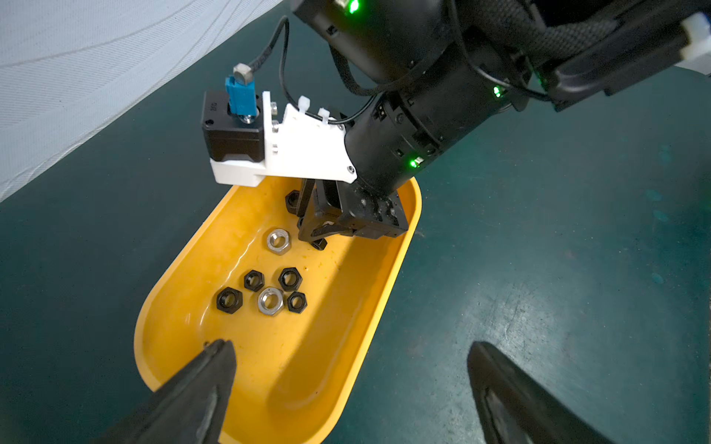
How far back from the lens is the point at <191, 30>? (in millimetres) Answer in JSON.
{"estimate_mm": 360}

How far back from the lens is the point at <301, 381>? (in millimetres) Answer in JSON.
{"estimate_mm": 223}

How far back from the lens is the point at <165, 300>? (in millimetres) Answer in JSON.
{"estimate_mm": 197}

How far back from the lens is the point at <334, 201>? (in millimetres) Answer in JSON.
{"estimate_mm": 180}

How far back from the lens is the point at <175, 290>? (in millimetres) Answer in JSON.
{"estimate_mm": 204}

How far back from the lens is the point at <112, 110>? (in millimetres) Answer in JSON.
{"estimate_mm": 327}

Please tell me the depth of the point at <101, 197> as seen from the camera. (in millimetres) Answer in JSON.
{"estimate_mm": 287}

